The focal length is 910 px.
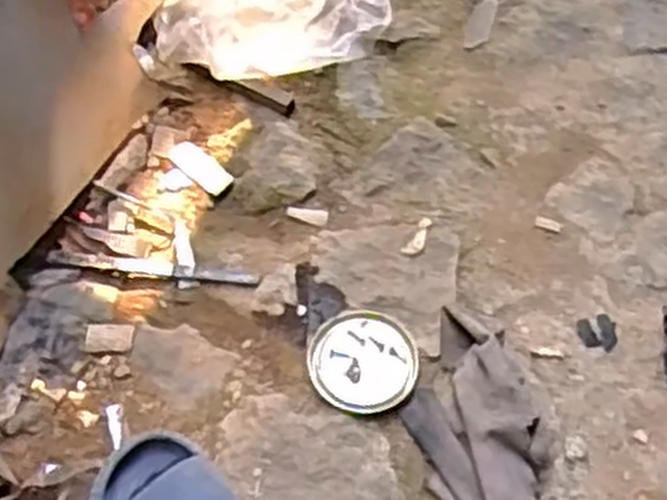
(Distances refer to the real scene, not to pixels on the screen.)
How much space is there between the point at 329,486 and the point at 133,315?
0.887 ft

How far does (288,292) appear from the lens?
94.6cm

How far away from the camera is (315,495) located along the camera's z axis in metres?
0.816

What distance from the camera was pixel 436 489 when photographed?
2.759 ft

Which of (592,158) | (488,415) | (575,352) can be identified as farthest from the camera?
(592,158)

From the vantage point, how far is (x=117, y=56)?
0.998 meters

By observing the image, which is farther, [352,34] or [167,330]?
[352,34]

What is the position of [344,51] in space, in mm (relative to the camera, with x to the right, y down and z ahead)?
(14, -238, 1089)

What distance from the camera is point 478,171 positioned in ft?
3.352

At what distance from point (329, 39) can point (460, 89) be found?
0.168m

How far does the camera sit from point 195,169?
1.020 meters

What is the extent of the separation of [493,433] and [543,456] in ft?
0.197

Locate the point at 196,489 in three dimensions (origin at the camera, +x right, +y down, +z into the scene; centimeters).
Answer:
(-11.4, 20.0, 76.7)

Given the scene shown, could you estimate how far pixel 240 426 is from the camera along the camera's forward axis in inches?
34.31

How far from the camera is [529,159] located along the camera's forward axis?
1.035 metres

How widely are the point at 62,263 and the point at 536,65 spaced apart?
23.50 inches

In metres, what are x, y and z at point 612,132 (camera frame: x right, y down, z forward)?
(0.325, -0.137, 1.053)

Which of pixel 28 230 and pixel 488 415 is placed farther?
pixel 28 230

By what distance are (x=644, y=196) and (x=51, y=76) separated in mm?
647

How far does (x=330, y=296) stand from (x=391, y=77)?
0.304 m

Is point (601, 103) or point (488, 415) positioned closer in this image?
point (488, 415)

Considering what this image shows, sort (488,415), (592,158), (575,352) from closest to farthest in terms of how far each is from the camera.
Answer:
(488,415) < (575,352) < (592,158)

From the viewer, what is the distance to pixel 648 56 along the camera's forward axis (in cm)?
109.5
